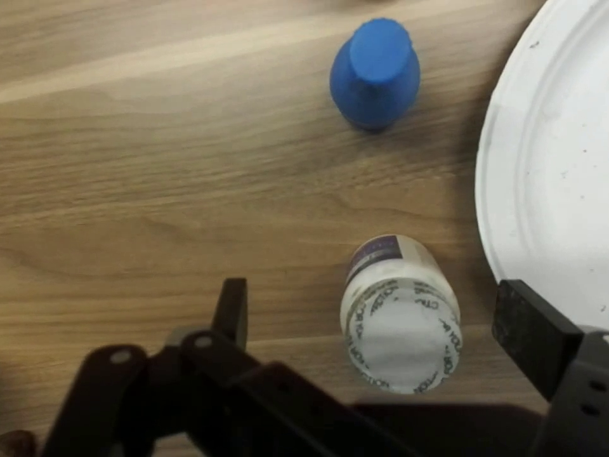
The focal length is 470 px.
<question>How much depth separates pixel column 533, row 212 from pixel column 37, row 166, in m? Return JSON.</question>
<answer>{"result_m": 0.041}</answer>
<question>What's the range from the camera to pixel column 13, row 33, in m? Return JSON.</question>
<answer>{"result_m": 0.251}</answer>
<question>Could you work out the distance between pixel column 37, row 166 and pixel column 27, row 84, in m? Return JSON.</question>
<answer>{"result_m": 0.046}</answer>
